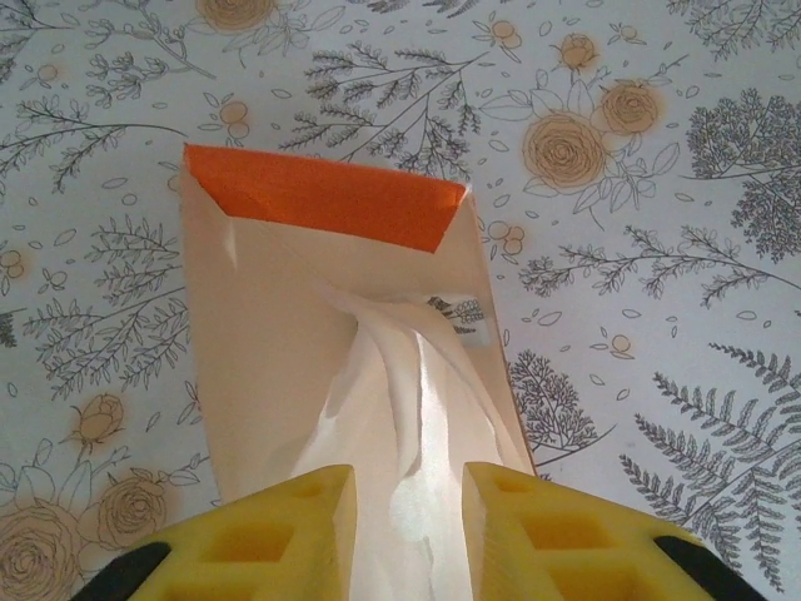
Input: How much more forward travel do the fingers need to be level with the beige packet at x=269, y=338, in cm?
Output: The beige packet at x=269, y=338 is 10.6cm ahead.
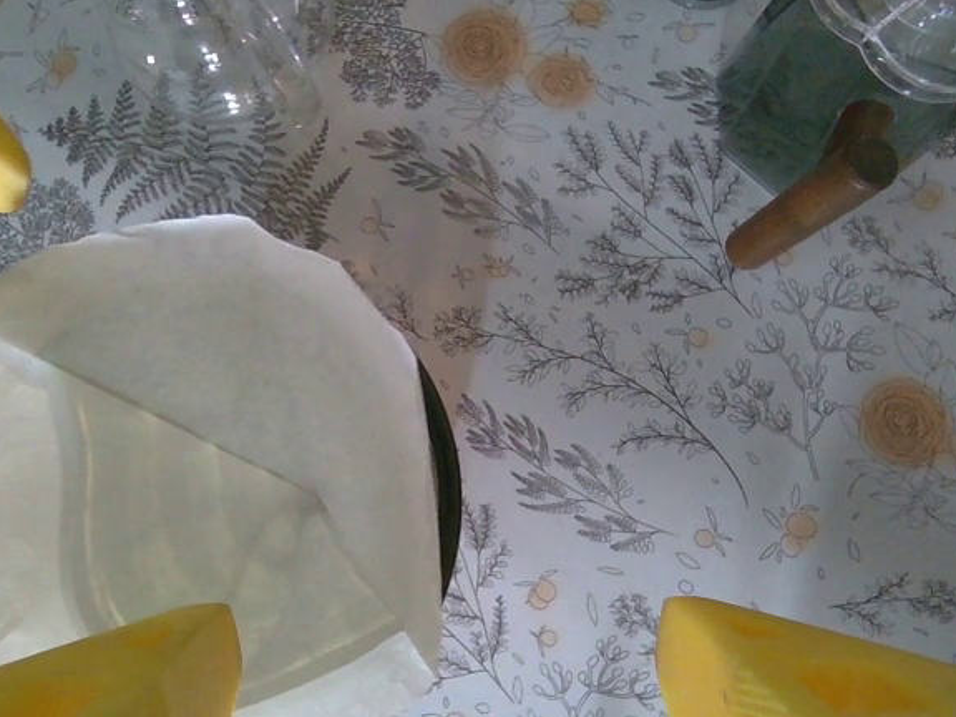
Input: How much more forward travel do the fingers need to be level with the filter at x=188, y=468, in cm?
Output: The filter at x=188, y=468 is 4.9cm ahead.
